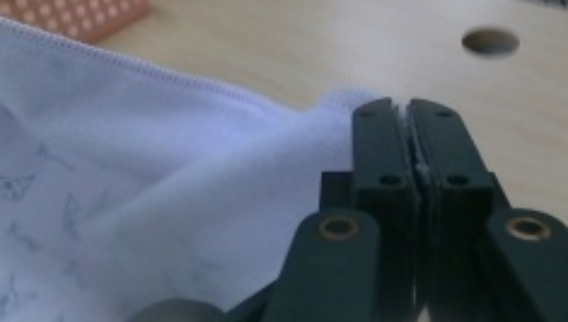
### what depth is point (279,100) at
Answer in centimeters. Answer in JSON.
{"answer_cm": 42.8}

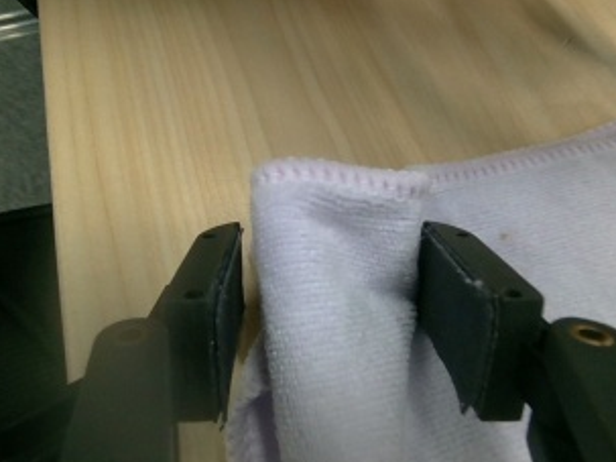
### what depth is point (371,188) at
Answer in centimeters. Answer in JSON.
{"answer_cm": 9.6}

